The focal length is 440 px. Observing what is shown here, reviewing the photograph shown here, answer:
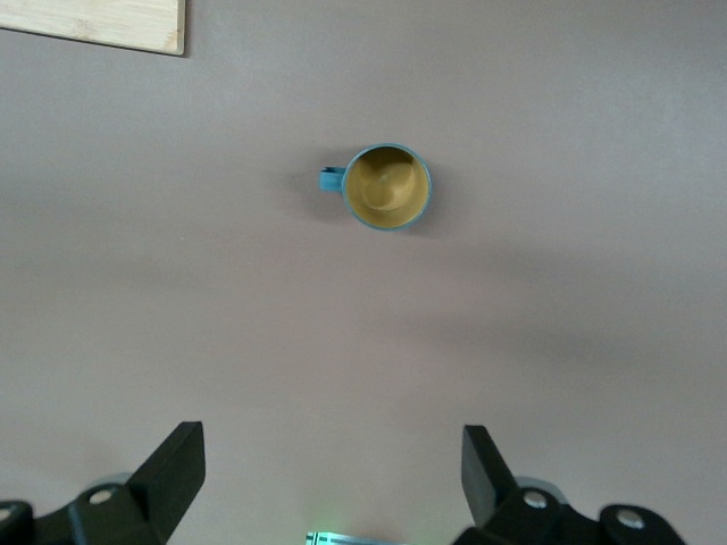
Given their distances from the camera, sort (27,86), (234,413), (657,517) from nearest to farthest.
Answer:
(657,517) < (27,86) < (234,413)

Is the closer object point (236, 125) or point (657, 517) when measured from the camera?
point (657, 517)

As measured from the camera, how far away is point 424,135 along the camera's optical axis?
1.600ft

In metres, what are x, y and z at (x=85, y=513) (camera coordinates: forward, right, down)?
(0.100, -0.064, 0.055)

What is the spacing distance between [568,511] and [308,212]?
17.63 inches

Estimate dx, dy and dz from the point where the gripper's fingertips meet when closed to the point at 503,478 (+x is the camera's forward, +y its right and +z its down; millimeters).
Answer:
(-49, 47, -6)

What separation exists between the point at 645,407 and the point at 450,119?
18.01 inches

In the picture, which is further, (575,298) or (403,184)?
(575,298)

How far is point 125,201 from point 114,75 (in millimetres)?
138

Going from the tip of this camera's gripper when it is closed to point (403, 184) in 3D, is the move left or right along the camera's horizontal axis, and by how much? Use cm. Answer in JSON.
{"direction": "right", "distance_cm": 5.4}

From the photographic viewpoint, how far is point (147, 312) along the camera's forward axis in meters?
0.56

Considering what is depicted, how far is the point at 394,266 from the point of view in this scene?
0.53 meters

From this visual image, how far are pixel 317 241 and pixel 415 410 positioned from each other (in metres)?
0.26

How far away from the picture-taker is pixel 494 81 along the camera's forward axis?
1.539ft

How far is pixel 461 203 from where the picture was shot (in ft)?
1.67

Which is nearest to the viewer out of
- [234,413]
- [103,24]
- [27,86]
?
[103,24]

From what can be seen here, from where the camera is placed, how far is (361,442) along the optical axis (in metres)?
0.61

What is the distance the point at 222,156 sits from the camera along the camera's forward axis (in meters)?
0.50

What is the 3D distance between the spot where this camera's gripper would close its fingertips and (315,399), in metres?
0.45

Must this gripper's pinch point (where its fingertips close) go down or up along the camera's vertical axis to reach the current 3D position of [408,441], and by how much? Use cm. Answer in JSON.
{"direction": "down", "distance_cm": 17.1}

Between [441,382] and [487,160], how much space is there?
0.936 feet

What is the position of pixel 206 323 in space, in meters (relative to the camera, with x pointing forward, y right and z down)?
(0.562, -0.205, 0.063)

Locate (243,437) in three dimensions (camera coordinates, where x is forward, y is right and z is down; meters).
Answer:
(0.613, -0.172, 0.229)

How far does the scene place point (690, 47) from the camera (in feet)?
1.49

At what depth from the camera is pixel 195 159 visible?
502mm

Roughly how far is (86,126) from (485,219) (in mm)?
468

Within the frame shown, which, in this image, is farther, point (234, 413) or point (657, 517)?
point (234, 413)
